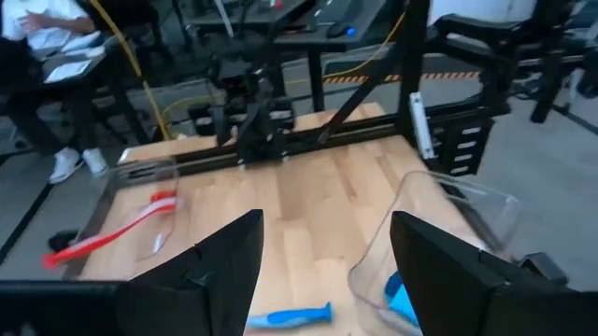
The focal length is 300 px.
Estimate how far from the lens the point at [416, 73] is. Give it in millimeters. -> 670 millimeters, roughly.
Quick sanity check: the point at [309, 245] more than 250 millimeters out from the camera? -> yes
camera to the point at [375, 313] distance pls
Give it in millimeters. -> It's roughly 445 millimeters from the lens.
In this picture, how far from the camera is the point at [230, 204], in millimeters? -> The depth is 656 millimeters.
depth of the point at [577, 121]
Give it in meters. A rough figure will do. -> It's about 1.91 meters away.
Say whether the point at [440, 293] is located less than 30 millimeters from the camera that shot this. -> no
